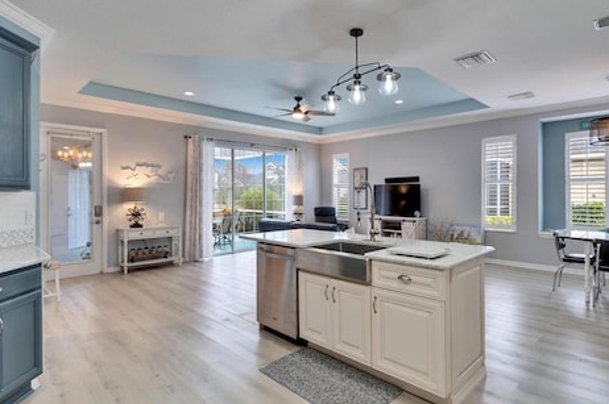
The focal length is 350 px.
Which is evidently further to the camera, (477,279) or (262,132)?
(262,132)

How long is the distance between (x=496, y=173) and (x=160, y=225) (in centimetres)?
637

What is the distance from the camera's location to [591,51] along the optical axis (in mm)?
3280

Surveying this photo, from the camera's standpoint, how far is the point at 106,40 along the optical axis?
3352mm

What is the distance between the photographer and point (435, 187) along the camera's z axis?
7.20 metres

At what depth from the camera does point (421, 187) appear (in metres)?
7.45

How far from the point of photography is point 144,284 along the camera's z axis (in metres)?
5.54

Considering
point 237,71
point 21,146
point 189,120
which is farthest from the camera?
point 189,120

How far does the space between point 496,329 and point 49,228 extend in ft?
20.7

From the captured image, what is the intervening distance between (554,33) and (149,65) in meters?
4.74

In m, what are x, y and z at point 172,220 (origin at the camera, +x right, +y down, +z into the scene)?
(-2.50, 0.34, 7.12)

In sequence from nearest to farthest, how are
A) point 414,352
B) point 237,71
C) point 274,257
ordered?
1. point 414,352
2. point 274,257
3. point 237,71

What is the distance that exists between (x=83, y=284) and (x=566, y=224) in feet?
25.7

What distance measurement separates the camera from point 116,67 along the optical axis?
16.4ft

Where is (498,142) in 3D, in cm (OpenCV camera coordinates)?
(369, -112, 623)

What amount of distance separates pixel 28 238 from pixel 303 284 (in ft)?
7.49

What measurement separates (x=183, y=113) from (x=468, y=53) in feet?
17.0

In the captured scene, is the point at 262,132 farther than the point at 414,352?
Yes

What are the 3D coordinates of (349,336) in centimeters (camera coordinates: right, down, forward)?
(37, 105, 275)

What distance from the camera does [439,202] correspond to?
7142 millimetres

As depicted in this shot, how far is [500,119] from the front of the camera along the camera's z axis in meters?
6.18

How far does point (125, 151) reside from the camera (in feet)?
21.3
